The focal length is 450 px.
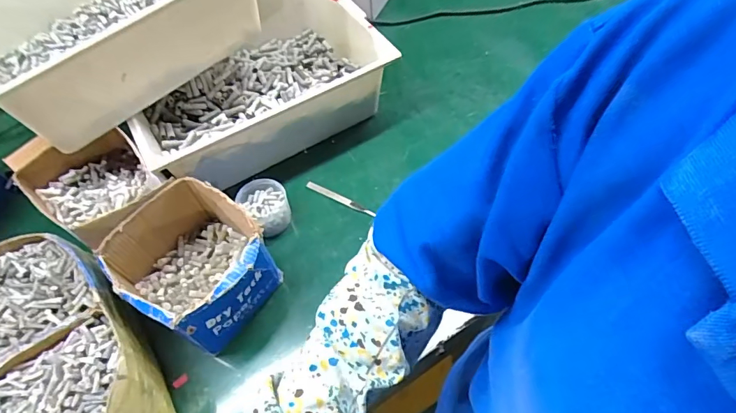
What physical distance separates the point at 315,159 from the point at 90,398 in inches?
16.25

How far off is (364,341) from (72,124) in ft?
1.515

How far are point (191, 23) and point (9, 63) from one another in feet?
0.982

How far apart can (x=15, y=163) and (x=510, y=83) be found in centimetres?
69.1

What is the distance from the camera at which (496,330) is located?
0.334 m

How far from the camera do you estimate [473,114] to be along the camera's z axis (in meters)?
0.696

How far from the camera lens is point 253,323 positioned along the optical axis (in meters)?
0.546

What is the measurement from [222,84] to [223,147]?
151 millimetres

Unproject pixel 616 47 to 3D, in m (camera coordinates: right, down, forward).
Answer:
(0.112, -0.071, 0.202)

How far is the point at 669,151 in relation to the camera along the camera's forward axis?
179 millimetres

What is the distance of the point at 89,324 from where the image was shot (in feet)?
1.415

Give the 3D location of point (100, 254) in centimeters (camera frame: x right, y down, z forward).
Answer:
(-28.2, 5.1, 47.3)

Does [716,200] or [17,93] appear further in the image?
[17,93]

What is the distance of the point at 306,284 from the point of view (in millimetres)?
574

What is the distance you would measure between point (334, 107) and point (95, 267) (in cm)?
35.3

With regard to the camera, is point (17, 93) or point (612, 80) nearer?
point (612, 80)

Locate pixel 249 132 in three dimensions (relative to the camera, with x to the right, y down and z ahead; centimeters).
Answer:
(-15.2, -9.5, 57.5)

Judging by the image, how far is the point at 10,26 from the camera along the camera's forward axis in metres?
0.634

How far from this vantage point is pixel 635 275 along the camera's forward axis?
0.187 meters

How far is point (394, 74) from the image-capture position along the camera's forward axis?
2.449 ft

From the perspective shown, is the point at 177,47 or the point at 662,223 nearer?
the point at 662,223

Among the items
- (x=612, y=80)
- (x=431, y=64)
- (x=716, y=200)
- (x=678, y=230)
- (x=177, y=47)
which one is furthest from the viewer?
(x=431, y=64)

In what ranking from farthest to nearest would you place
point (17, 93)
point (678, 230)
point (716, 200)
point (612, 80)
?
1. point (17, 93)
2. point (612, 80)
3. point (678, 230)
4. point (716, 200)
